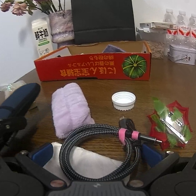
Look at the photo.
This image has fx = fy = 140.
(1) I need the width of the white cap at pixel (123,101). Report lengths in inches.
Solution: 1.5 in
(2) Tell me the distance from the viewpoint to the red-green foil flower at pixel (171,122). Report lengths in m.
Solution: 0.139 m
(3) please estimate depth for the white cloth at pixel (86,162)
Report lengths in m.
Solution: 0.140 m
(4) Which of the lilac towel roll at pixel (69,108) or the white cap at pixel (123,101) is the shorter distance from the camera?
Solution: the lilac towel roll
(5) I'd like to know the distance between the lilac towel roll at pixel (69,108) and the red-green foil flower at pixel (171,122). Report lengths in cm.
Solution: 13.1 cm
